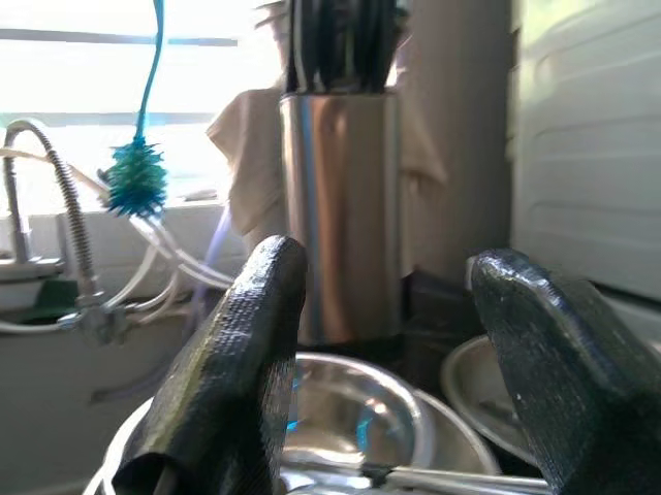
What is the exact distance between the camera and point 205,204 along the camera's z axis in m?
0.566

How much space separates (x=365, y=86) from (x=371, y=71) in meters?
0.015

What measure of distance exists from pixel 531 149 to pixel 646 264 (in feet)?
0.630

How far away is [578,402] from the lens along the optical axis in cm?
6.0

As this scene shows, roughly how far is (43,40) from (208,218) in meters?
0.345

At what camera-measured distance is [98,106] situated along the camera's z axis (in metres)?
0.607

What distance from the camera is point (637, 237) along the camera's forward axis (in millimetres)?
396

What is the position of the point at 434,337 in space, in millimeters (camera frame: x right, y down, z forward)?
(105, 99, 419)

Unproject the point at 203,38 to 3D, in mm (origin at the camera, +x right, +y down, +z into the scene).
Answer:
(-184, -294, 593)

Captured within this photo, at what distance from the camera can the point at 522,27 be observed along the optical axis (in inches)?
20.18

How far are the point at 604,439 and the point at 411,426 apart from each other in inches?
6.78

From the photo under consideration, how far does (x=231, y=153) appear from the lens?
1.586 feet

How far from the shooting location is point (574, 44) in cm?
43.8

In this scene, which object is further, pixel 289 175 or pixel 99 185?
pixel 99 185

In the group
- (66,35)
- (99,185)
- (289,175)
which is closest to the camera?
(289,175)

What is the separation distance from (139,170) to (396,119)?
10.51 inches

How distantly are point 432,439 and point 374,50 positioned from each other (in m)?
0.334

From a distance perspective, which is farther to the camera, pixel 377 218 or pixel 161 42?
pixel 161 42

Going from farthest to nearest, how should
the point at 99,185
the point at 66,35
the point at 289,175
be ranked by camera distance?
the point at 66,35 → the point at 99,185 → the point at 289,175

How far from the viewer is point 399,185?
39.3cm

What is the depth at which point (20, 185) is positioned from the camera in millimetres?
500

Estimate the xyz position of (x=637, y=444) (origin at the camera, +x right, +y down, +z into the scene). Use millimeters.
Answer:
(41, 27, 54)

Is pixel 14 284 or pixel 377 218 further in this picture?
pixel 14 284
